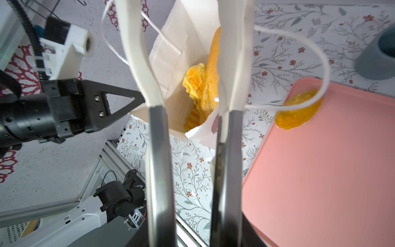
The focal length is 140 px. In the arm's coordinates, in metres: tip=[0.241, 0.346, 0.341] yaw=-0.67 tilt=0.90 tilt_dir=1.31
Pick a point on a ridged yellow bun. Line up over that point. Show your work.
Ridged yellow bun: at (195, 83)
Where the gripper would land: (249, 178)
Error right in the picture ≈ -0.057 m
Error up in the picture ≈ 0.170 m
Picture right, in the arm's axes = (cos(yaw), sin(yaw)) = (cos(-0.67), sin(-0.67)) = (0.784, -0.621)
Picture up, in the arm's axes = (-sin(yaw), cos(yaw)) = (0.621, 0.784)
Move = error right × picture right + error up × picture up = -0.057 × (0.784, -0.621) + 0.170 × (0.621, 0.784) = (0.061, 0.169) m
New position = tip + move = (0.241, 0.346) + (0.061, 0.169) = (0.302, 0.515) m
Length of the move = √(0.061² + 0.169²) = 0.180 m
Lined up before moving (within 0.02 m)? 0.180 ≥ 0.02, so no
